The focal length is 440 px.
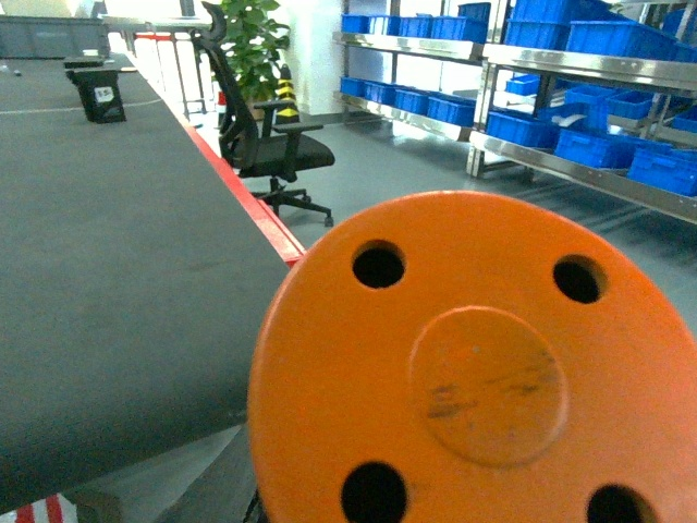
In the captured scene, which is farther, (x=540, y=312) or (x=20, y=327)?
(x=20, y=327)

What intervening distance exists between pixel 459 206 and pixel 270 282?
484 mm

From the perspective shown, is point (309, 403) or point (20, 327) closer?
point (309, 403)

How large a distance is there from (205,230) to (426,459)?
0.655 meters

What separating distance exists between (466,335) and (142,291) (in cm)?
52.5

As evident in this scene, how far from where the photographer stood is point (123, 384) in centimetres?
40.0

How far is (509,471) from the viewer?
2.42 inches

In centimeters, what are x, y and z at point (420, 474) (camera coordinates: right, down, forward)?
(0.9, 2.9, 6.2)

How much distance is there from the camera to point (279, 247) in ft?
2.057

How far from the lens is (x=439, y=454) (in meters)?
0.063

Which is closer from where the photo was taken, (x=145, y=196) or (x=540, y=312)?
(x=540, y=312)

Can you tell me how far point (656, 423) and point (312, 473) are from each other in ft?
0.169

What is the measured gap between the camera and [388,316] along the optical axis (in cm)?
7.3

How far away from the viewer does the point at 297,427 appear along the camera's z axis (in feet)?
0.213

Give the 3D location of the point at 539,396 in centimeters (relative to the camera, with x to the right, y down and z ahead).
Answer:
(2.8, 1.9, 6.6)

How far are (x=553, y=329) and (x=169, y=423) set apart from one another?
0.411m

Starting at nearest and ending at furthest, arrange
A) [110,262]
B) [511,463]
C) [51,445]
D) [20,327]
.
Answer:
1. [511,463]
2. [51,445]
3. [20,327]
4. [110,262]

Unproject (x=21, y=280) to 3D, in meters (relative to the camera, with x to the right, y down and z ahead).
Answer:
(-0.409, 0.011, 0.530)

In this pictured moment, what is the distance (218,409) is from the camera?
0.422m

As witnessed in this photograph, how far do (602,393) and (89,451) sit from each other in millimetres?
430

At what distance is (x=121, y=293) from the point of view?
51.3 centimetres

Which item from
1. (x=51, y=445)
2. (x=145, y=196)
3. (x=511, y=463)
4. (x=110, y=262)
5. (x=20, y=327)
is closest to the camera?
(x=511, y=463)

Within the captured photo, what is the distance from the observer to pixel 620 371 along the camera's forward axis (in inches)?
2.71
